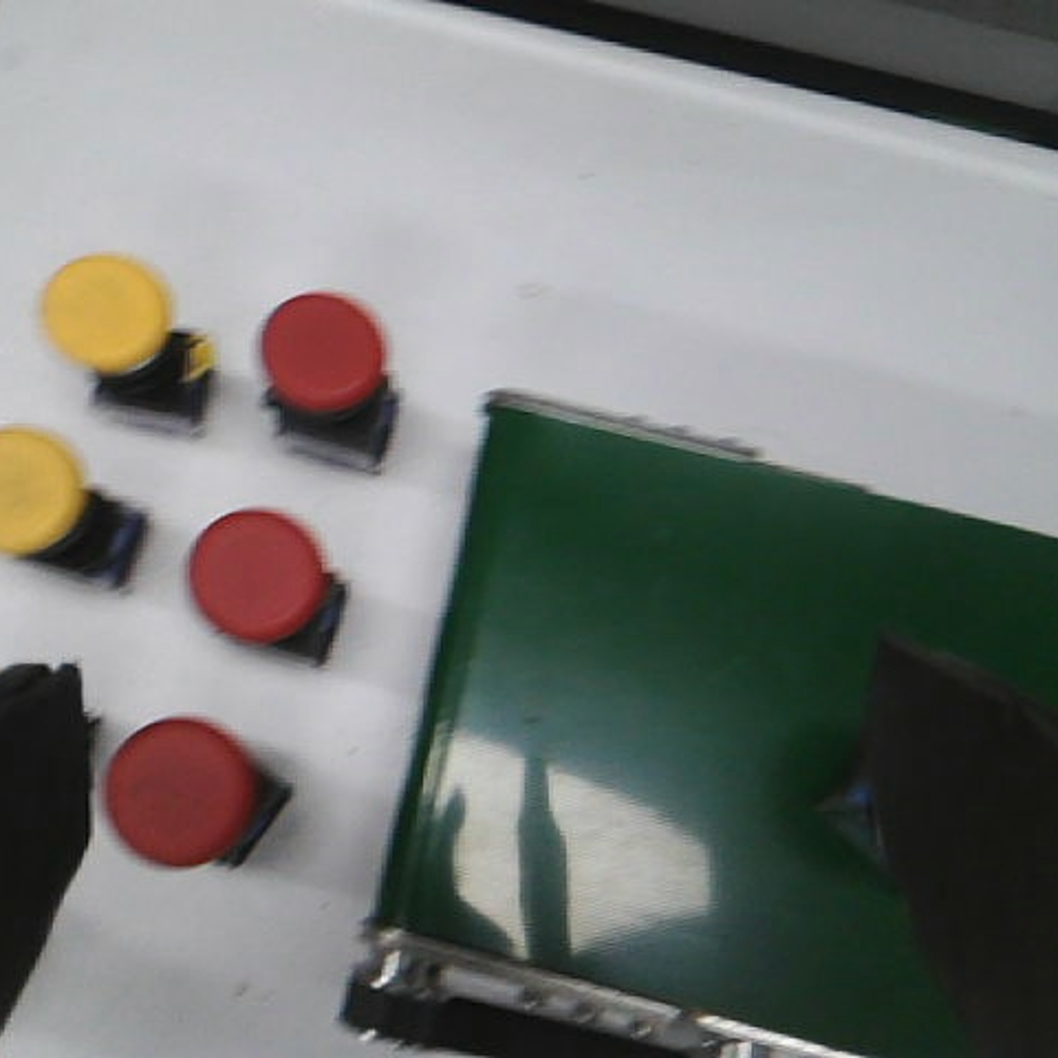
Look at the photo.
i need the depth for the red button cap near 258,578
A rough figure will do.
The red button cap near 258,578 sits about 29 cm away.
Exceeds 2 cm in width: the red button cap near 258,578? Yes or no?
yes
